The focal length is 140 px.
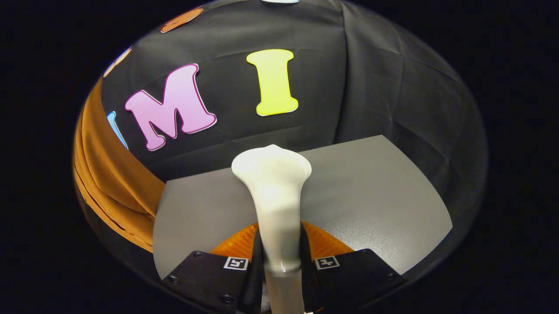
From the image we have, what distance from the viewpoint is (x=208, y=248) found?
137 millimetres

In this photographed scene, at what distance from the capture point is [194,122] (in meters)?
0.451

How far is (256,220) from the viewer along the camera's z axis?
164 mm

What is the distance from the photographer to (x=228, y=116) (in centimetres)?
49.5

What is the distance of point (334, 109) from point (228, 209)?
25.68 inches

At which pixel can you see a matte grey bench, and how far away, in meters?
(371, 196), 0.157 meters

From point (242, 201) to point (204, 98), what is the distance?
17.94 inches

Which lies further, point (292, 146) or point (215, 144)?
point (292, 146)

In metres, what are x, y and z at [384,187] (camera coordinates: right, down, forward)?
(0.143, 0.040, 0.160)

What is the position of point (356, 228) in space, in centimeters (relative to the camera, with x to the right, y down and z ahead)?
(8.4, 8.6, 13.1)

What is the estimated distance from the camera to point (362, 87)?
474 millimetres

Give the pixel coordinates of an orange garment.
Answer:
(109, 174)

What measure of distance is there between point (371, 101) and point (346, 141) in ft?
0.928

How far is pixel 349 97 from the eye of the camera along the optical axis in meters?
0.535

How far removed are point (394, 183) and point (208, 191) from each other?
284 millimetres

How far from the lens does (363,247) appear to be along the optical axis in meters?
0.111

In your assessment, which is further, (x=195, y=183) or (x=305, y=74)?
(x=305, y=74)

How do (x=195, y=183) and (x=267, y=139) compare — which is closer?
(x=195, y=183)

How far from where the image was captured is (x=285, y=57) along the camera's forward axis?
1.272ft
